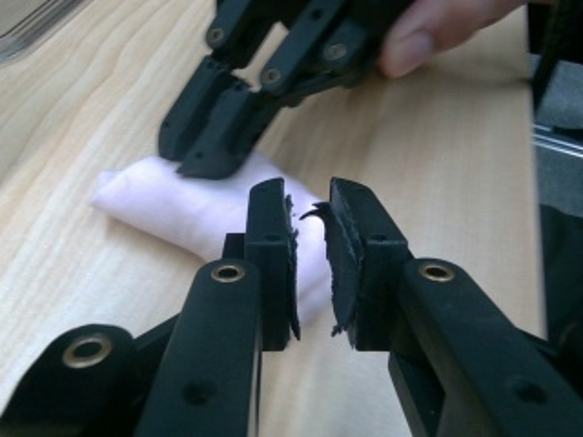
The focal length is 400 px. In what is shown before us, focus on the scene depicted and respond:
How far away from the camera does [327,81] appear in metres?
0.131

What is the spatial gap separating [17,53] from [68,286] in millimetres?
155

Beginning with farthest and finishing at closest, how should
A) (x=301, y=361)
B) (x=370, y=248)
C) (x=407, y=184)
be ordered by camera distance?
(x=407, y=184)
(x=301, y=361)
(x=370, y=248)

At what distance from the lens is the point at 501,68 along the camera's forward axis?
0.796ft

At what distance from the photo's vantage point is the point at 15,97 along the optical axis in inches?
7.80

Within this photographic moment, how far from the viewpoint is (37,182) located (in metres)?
0.171

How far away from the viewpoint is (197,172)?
0.467 ft

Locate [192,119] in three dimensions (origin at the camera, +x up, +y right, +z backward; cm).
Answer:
(3.7, -3.7, -14.6)

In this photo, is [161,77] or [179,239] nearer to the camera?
[179,239]

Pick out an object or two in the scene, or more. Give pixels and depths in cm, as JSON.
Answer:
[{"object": "small pale pink cloth", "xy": [157, 206], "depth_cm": 14.4}]

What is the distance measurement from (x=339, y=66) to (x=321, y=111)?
0.272 ft

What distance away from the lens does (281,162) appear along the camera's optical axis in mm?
188

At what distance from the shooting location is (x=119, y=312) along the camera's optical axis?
143 mm

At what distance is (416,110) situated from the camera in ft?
0.709

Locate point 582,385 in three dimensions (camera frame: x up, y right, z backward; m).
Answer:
(-0.022, 0.038, -0.052)

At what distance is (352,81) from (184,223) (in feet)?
0.252

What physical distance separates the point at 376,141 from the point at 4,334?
177mm

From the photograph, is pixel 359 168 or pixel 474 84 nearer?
pixel 359 168
